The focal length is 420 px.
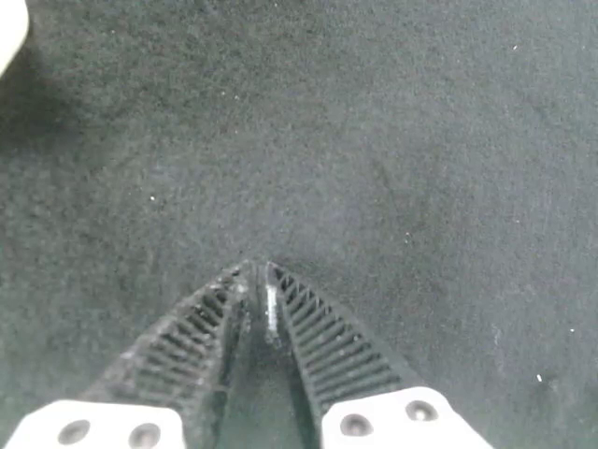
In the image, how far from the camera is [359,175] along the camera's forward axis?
0.167 metres

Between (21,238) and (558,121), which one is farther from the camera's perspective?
(558,121)

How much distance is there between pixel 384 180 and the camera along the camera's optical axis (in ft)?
0.559

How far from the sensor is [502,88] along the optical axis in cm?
19.8

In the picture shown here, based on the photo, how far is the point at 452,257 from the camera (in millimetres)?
176

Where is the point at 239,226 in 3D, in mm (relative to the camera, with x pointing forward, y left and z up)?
(148, 19, -3)

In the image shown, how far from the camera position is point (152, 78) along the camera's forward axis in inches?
5.73

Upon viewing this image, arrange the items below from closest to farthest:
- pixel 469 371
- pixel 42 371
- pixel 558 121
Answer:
pixel 42 371
pixel 469 371
pixel 558 121

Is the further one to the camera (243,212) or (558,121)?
(558,121)

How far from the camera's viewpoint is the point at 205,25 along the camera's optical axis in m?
0.154

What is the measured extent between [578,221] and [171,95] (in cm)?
19.1

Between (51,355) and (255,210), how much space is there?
0.251 ft

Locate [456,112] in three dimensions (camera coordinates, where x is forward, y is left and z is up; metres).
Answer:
(0.187, -0.071, 0.046)

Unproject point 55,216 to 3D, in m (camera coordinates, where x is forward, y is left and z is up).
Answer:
(0.130, 0.073, 0.000)

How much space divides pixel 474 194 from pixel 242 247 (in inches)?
4.11

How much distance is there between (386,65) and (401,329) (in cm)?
10.7

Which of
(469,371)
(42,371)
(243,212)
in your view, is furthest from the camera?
(469,371)

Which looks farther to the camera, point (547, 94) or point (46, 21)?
point (547, 94)

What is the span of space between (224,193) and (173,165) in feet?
0.064

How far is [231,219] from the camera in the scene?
0.148m

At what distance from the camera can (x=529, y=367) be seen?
0.595 ft

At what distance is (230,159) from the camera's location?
0.151 metres

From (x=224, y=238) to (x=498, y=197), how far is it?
0.123 m
